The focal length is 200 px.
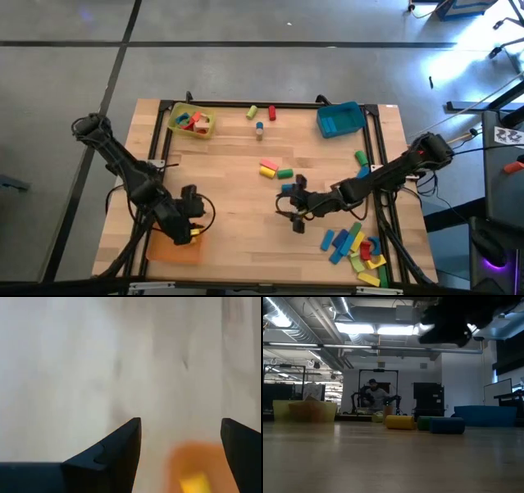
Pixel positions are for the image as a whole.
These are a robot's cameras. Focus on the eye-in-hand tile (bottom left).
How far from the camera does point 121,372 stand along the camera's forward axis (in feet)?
0.85

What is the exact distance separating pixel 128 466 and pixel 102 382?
0.18m

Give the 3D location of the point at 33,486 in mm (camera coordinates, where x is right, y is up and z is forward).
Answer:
(-17, -17, 39)

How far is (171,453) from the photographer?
24.0 cm

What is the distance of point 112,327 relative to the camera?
0.884 ft

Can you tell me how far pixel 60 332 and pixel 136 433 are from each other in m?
0.22

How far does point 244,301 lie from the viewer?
0.28 m

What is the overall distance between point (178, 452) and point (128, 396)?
3.65 inches

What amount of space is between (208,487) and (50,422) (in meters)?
0.20

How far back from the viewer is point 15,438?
24.5 cm

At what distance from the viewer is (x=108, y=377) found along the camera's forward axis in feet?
0.84

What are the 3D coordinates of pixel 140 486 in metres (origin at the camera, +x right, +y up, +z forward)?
(0.013, -0.107, 0.234)

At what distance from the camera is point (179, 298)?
27.7 centimetres

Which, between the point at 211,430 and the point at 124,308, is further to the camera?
the point at 124,308

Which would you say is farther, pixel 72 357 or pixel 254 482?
pixel 72 357

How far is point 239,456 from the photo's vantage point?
0.08m

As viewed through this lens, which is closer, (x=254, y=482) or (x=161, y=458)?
(x=254, y=482)
